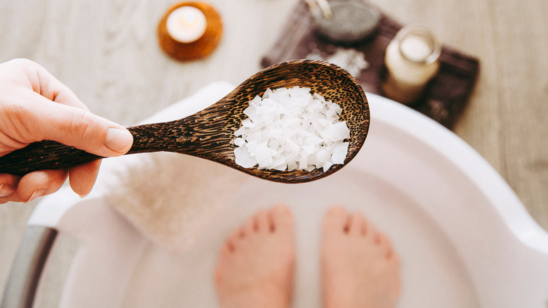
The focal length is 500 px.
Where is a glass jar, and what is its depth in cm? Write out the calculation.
Pixel: (410, 63)
Edges: (398, 101), (423, 27)
Span in pixels = √((423 - 398)² + (101 - 27)²) = 78 px
Real span ≈ 7.2 cm
Depth = focal length × real span / span in pixels = 500 × 7.2 / 78 = 46.2 cm
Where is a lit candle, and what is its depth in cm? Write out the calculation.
Pixel: (186, 24)
Edges: (167, 27), (205, 20)
Span in pixels = √((205 - 167)² + (27 - 20)²) = 39 px
Real span ≈ 4.1 cm
Depth = focal length × real span / span in pixels = 500 × 4.1 / 39 = 52.6 cm
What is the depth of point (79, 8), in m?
0.574
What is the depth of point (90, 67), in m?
0.563
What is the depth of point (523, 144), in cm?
51.2
